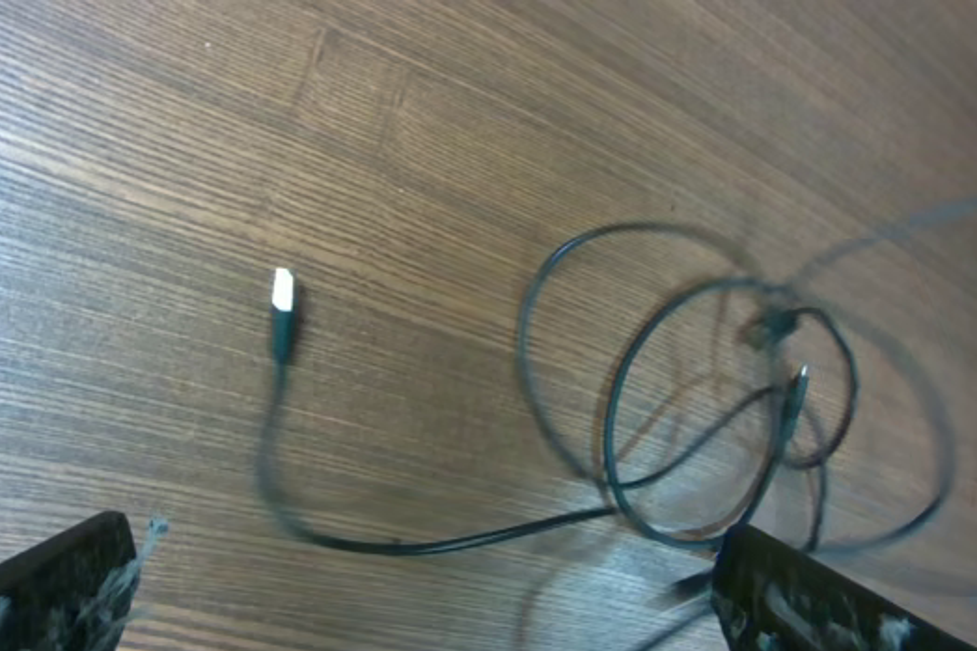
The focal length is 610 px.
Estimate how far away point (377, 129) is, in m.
0.246
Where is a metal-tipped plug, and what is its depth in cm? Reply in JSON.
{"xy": [286, 306], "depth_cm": 22.5}
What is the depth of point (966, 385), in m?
0.399
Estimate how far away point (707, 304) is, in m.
0.310
